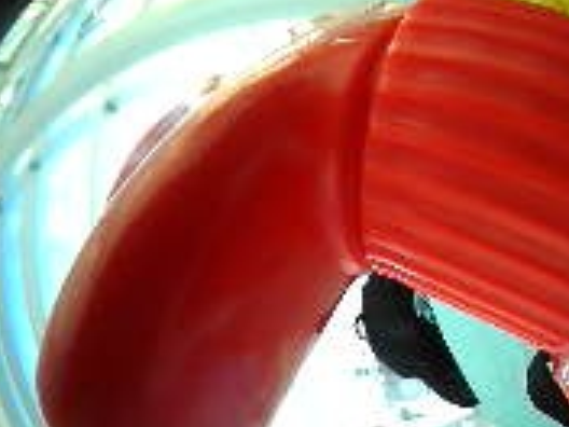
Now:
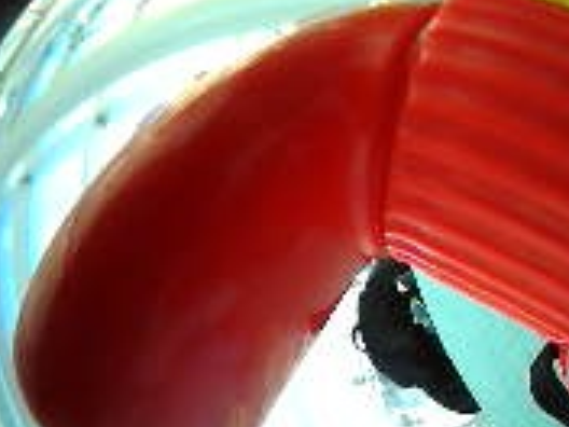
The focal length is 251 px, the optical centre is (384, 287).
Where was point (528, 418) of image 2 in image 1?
[526, 415]
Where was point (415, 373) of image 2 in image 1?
[416, 364]
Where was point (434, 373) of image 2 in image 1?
[435, 366]
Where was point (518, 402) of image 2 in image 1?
[517, 399]
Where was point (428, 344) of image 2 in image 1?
[429, 335]
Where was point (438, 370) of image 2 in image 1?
[438, 363]
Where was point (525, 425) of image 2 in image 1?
[522, 421]
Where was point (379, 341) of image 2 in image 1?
[381, 333]
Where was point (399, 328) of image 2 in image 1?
[401, 319]
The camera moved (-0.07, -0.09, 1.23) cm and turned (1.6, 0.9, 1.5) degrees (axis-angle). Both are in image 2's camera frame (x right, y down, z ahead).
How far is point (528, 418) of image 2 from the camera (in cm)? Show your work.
Match in image 1: (526, 415)
Lens distortion: too large to triangulate
Depth ≈ 29.8 cm
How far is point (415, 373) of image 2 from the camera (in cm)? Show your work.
Match in image 1: (416, 364)
Lens distortion: small
With the camera's turn undone = (416, 364) rotated by (-1.6, -0.9, -1.5) degrees = (414, 371)
Disparity in y = 371 - 373 = -2 px, too small to triangulate
Depth ≈ 80.9 cm
